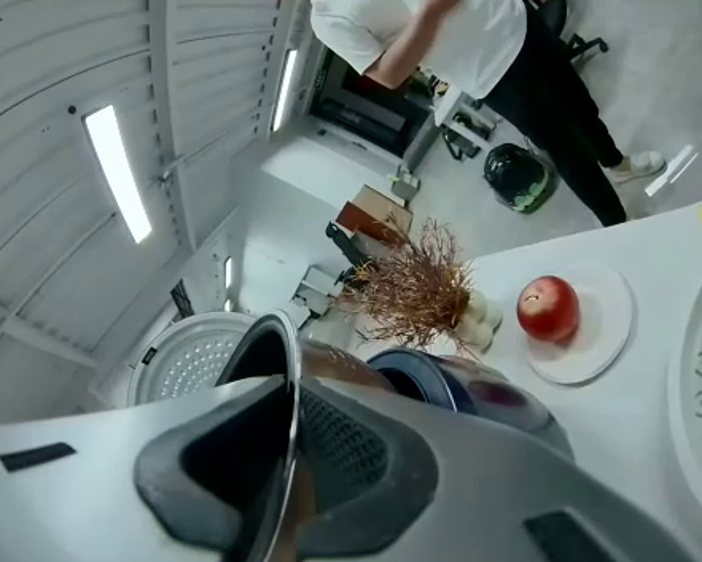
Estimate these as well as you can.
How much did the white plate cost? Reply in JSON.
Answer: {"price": null, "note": "can't tell from the photo"}
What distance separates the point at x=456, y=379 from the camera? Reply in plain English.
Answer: Judging by eye, the point at x=456, y=379 is 0.6ft from the camera.
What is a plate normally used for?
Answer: It is normally used for holding or serving food.
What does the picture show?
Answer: A tilted wrist-camera view shows a gripper at a white table with a red fruit on a plate, dried reddish-brown stems and metallic containers, with a person standing behind.
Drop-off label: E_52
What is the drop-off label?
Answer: E_52
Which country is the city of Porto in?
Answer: Portugal
